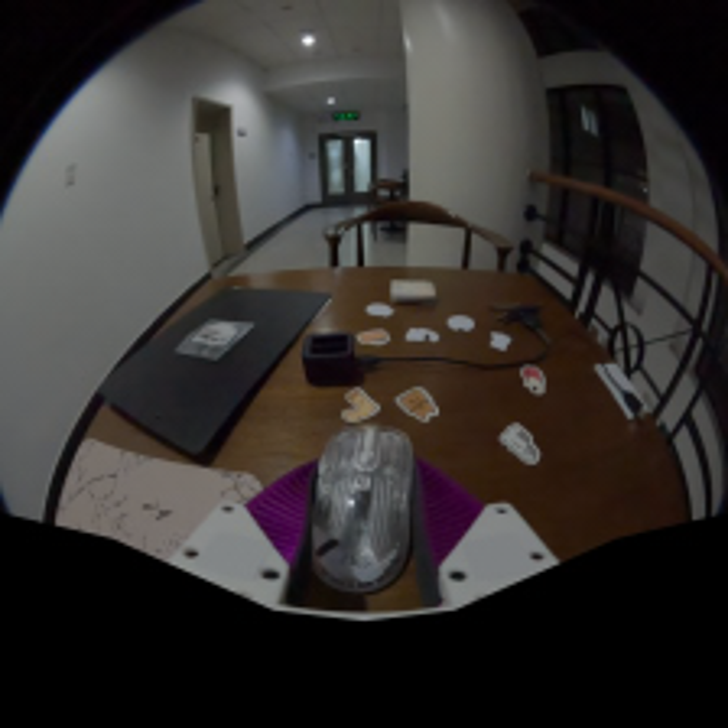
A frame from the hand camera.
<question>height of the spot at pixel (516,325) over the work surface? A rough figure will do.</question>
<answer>approx. 0.00 metres</answer>
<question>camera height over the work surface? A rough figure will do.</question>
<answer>approx. 0.19 metres</answer>
